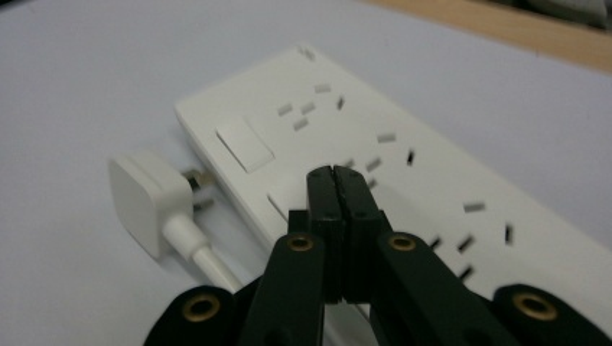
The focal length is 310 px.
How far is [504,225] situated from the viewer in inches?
4.22

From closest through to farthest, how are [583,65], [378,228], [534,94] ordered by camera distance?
[378,228], [534,94], [583,65]

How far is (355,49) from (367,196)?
167 millimetres

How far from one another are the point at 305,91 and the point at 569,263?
0.12m

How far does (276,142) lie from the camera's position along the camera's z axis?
0.14 m

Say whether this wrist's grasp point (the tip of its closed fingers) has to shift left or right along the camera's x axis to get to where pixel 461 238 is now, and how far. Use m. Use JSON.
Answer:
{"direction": "right", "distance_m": 0.044}

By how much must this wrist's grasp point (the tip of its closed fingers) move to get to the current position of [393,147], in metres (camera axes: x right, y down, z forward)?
(0.028, -0.017, 0.019)

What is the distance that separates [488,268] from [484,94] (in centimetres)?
12.5

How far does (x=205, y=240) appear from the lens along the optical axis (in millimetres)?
117

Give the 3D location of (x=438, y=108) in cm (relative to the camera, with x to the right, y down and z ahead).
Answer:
(7.6, -3.7, 18.0)

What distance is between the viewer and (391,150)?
0.13 meters

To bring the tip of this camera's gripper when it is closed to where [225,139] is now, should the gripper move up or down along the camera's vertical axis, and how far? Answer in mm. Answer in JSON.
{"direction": "up", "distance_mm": 21}

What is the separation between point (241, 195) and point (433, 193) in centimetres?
7.3

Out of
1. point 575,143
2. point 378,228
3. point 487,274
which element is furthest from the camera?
point 575,143

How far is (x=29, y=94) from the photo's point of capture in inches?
8.42

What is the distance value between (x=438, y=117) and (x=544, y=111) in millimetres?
59

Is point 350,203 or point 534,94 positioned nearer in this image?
point 350,203

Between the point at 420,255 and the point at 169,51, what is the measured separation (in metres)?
0.24

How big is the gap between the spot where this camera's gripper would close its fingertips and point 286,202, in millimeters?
18

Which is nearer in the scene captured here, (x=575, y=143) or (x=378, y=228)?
(x=378, y=228)

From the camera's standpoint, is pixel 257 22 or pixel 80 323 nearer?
pixel 80 323

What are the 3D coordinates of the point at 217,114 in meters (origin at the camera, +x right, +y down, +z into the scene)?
(-0.043, -0.028, 0.152)

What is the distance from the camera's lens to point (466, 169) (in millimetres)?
122

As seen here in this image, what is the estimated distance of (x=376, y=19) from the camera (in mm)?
245

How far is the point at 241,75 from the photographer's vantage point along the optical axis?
17.0 cm

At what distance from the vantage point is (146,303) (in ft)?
0.40

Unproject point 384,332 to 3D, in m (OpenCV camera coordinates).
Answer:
(0.017, 0.034, 0.067)
